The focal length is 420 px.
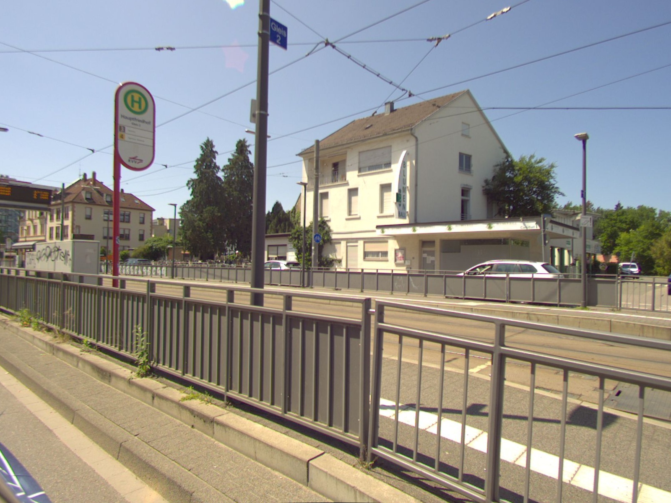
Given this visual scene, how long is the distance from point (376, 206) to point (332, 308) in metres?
17.3

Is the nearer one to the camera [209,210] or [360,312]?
[360,312]

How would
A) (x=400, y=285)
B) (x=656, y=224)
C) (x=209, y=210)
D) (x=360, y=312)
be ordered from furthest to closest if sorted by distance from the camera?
1. (x=656, y=224)
2. (x=209, y=210)
3. (x=400, y=285)
4. (x=360, y=312)

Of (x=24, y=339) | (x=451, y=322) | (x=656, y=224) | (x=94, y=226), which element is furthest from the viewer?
(x=94, y=226)

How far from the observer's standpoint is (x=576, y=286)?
11659 mm

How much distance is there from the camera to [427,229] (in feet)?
80.9

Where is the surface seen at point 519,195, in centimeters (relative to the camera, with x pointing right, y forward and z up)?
(1328, 3025, 397)

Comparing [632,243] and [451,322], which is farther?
[632,243]

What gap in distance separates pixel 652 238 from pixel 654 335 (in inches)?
2629

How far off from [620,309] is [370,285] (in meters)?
8.10

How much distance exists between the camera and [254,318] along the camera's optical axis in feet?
35.5

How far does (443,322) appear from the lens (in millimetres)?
10521

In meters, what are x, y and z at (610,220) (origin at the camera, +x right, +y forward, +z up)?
(49.00, 74.67, 5.42)

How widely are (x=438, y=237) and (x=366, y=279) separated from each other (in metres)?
11.6

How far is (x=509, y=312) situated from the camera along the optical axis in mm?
10134

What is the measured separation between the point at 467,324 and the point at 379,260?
1939 centimetres

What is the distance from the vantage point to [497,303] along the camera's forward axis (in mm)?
12770

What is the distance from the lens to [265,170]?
344 centimetres

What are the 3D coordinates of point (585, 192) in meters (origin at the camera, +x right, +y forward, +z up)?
(6.85, 11.47, 1.58)

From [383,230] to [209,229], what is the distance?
29.4m

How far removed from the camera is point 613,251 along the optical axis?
66310 mm

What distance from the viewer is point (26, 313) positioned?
23.9ft

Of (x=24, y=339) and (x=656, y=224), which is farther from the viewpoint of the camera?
(x=656, y=224)
